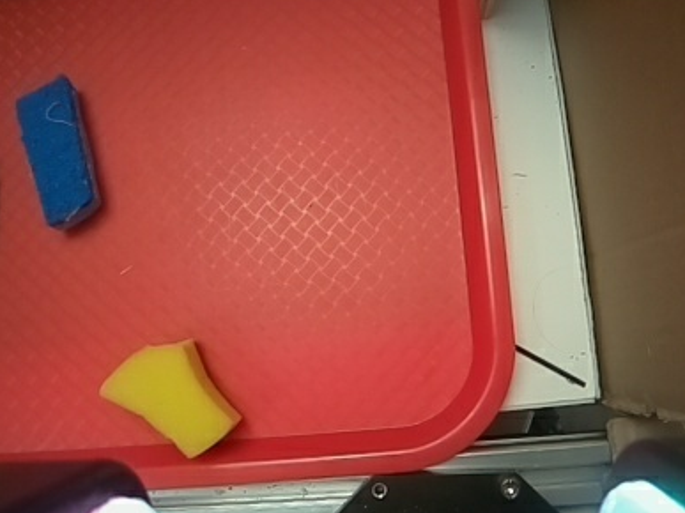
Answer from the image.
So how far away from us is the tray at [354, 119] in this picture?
The tray at [354, 119] sits about 30.3 centimeters away.

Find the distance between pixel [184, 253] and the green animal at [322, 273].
The camera can't see the green animal from here.

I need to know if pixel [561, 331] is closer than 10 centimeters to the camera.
No

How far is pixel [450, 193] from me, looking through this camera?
The depth is 29.6 centimeters.

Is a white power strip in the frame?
No

